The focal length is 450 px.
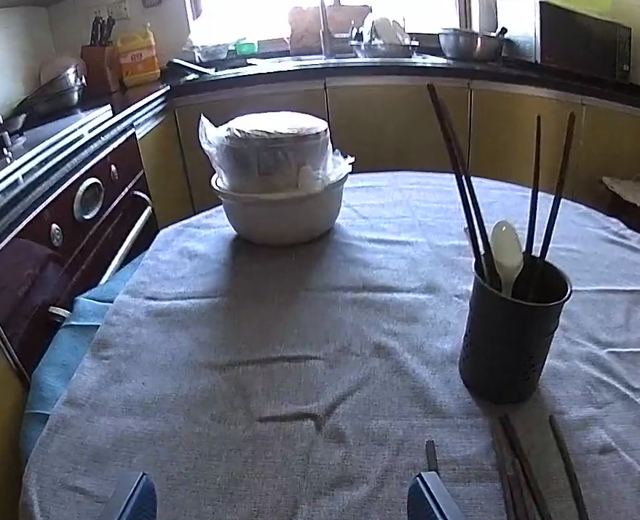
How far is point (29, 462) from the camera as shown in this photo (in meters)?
0.291

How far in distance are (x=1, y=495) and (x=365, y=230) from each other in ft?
1.803

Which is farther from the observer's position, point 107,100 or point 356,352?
point 107,100

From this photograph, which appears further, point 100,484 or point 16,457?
point 16,457

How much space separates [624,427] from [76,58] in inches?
73.38

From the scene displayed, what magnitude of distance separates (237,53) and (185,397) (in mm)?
1642

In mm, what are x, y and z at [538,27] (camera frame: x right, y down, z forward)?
(765, -862, 1292)

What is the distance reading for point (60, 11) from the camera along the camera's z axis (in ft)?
4.579

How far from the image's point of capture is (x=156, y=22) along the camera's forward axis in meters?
1.522

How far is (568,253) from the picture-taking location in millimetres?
566

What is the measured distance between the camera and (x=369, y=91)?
1223mm

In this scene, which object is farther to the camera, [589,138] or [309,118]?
[589,138]

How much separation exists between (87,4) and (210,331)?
5.554 feet

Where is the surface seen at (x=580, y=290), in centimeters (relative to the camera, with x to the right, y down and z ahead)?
(32.2, 2.0, 48.7)

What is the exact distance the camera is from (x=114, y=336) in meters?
0.435

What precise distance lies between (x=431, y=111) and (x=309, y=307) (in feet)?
3.282

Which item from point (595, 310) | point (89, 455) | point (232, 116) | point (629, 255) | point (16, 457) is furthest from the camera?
point (232, 116)

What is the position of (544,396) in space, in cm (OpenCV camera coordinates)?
(20.0, 10.8, 34.3)

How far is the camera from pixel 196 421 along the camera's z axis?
337 millimetres

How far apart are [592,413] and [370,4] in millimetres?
1813

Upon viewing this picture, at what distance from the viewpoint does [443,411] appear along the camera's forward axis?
33.5cm

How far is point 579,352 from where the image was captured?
0.390 meters

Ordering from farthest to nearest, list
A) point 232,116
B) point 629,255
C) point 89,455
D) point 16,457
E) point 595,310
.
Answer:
1. point 232,116
2. point 629,255
3. point 595,310
4. point 16,457
5. point 89,455
